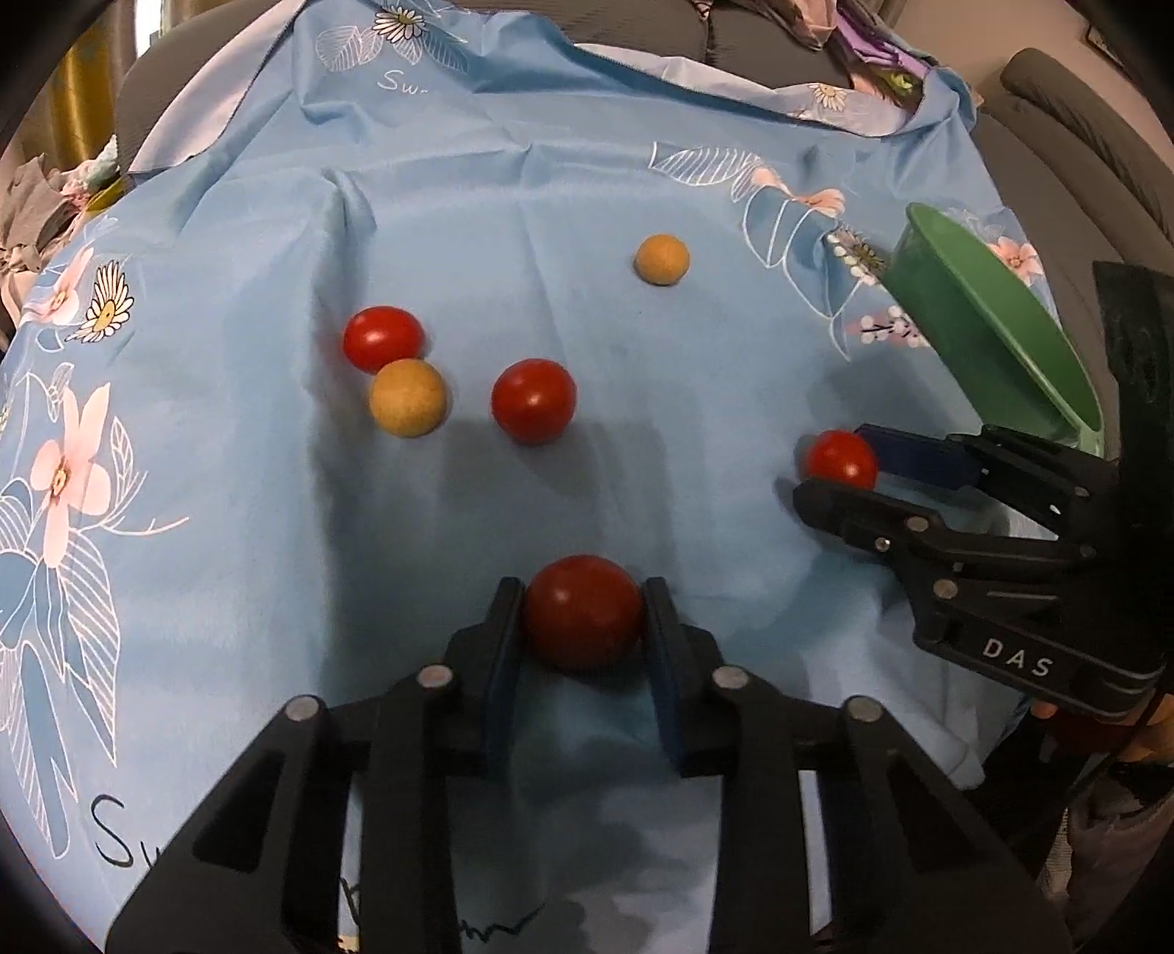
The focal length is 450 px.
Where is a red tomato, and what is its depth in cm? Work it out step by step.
Location: (585, 607)
Opposite edges: (523, 613), (643, 613)
Span in the image = 643 − 523 = 120 px
Physical span ≈ 2.9 cm
Distance = focal length × physical span ÷ span in the image = 450 × 2.9 ÷ 120 = 10.9 cm
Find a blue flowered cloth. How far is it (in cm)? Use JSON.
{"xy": [218, 544], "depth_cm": 10.8}
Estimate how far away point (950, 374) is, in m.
0.175
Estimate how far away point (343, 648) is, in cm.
8.3
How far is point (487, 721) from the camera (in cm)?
6.9
